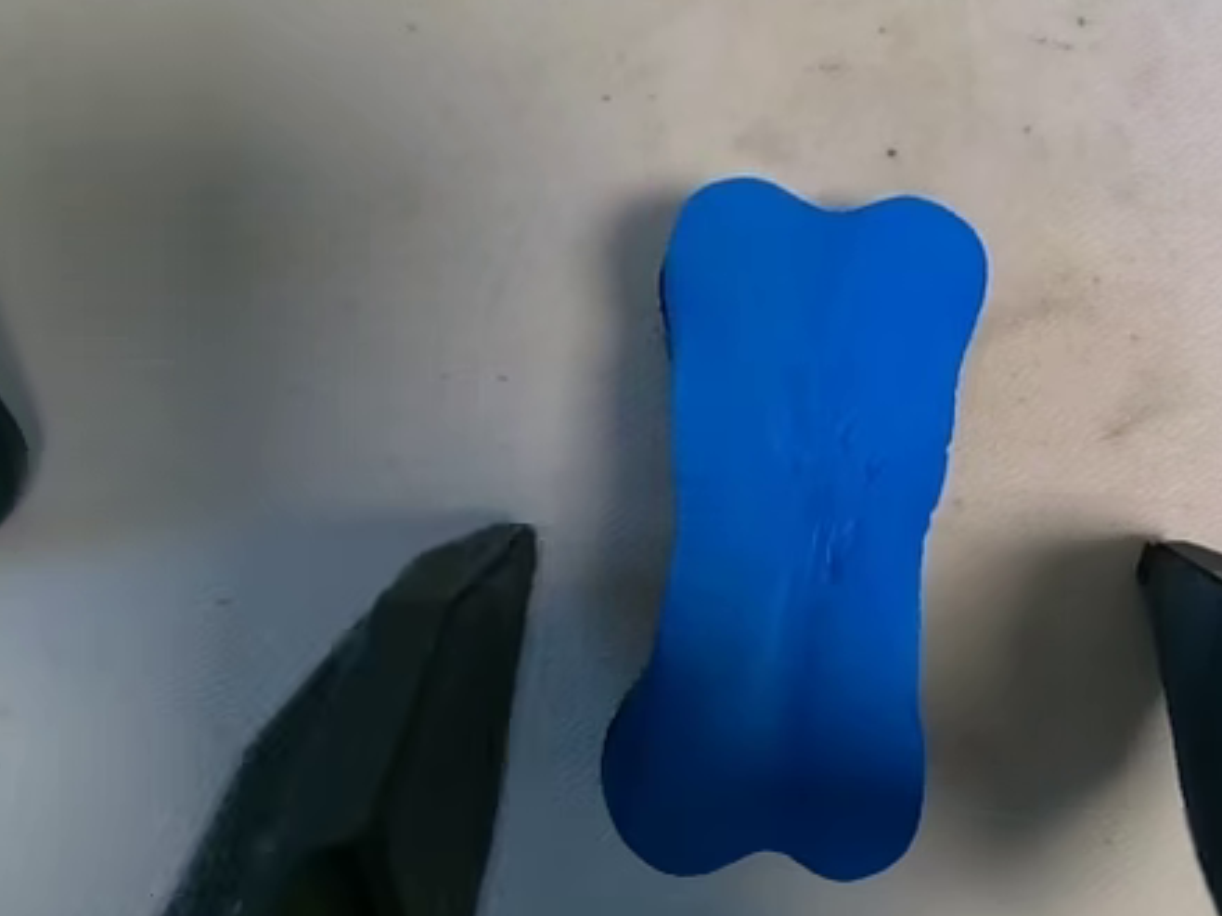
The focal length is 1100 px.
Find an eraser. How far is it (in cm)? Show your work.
Location: (805, 566)
Opposite edges: (755, 854), (832, 209)
Apparent size = √((832 − 755)² + (854 − 209)²) = 650 px
Actual size ≈ 6.7 cm
Depth = focal length × actual size ÷ apparent size = 1100 × 6.7 ÷ 650 = 11.3 cm
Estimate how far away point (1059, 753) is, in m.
0.13
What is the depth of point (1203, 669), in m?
0.11
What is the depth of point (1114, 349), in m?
0.13
